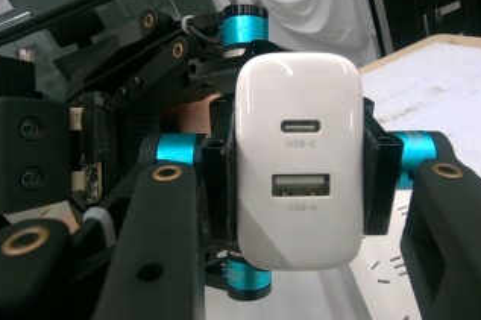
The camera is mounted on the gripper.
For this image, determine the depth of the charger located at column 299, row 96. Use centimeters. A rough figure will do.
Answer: about 8 cm
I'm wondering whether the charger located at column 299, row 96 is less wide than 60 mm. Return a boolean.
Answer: true
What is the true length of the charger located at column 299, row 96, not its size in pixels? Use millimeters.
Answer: about 56 mm
